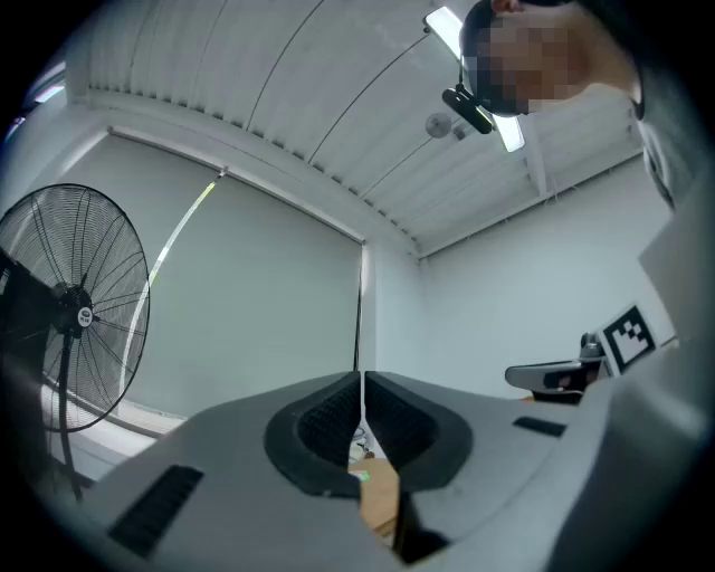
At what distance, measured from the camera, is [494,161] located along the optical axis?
1260 millimetres

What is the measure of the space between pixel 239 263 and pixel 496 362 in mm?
2723

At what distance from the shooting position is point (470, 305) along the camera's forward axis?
1934 millimetres

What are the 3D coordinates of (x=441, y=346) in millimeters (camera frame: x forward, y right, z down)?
(2025, 1109, 811)

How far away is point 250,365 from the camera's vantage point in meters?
0.988

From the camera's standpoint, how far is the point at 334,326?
1.549 metres

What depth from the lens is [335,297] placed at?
1.661 metres

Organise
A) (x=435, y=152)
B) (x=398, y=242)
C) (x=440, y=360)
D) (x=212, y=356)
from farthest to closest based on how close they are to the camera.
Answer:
(x=398, y=242)
(x=440, y=360)
(x=435, y=152)
(x=212, y=356)

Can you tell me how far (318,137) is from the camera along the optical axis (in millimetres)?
1298

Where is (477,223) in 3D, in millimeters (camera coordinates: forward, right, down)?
(2023, 1700, -884)

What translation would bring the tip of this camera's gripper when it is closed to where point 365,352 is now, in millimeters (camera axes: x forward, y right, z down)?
(1436, 66, 587)

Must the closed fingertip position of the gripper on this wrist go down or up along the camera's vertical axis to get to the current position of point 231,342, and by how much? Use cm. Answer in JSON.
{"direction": "down", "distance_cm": 33.2}

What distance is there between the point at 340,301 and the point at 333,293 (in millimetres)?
106

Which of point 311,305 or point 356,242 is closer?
point 311,305

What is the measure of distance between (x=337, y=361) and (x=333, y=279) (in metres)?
0.800

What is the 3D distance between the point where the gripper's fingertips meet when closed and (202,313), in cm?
130.1

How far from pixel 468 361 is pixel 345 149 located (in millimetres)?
2735

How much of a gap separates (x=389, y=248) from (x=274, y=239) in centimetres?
142.3

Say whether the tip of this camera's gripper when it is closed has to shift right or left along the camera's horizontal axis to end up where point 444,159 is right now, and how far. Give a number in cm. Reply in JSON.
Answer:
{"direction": "right", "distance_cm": 88.1}

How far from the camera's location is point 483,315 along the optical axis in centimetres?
178.4

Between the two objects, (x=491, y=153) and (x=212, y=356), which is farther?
(x=491, y=153)

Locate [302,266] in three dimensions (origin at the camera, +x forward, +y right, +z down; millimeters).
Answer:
(1513, -521, -181)

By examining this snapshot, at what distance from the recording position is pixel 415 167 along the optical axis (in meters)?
1.522

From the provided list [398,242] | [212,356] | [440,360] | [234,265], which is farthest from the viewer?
[398,242]

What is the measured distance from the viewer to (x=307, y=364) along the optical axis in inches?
49.76

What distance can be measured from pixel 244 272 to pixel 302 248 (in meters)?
0.594

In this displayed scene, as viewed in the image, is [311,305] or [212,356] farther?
[311,305]
